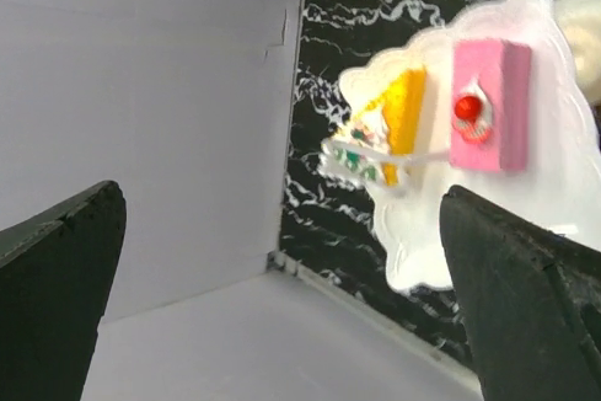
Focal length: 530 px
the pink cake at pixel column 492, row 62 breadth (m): 0.04
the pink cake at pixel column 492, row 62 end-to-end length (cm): 7
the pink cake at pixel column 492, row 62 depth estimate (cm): 26
